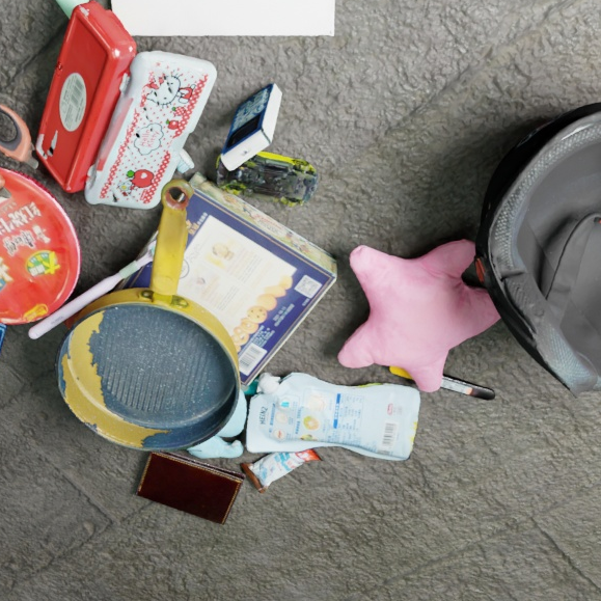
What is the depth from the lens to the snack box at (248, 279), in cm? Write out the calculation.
Edge pixels: (190, 178), (328, 291)
True span across the line of sight ≈ 19.2 cm
Apparent span = sqrt((328 - 190)^2 + (291 - 178)^2) = 178 px
Focal length ≈ 950 px
Depth = focal length * true span / apparent span = 950 * 19.2 / 178 = 102.5 cm
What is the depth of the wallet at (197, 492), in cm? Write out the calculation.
Edge pixels: (143, 468), (235, 500)
True span across the line of sight ≈ 12.2 cm
Apparent span = sqrt((235 - 143)^2 + (500 - 468)^2) = 97 px
Depth = focal length * true span / apparent span = 950 * 12.2 / 97 = 119.5 cm
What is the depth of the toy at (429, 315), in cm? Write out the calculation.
Edge pixels: (338, 361), (474, 244)
True span across the line of sight ≈ 18.6 cm
Apparent span = sqrt((474 - 338)^2 + (361 - 244)^2) = 179 px
Depth = focal length * true span / apparent span = 950 * 18.6 / 179 = 98.7 cm
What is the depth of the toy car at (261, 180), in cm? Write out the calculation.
Edge pixels: (217, 165), (316, 186)
True span across the line of sight ≈ 10.1 cm
Apparent span = sqrt((316 - 217)^2 + (186 - 165)^2) = 101 px
Depth = focal length * true span / apparent span = 950 * 10.1 / 101 = 95.0 cm
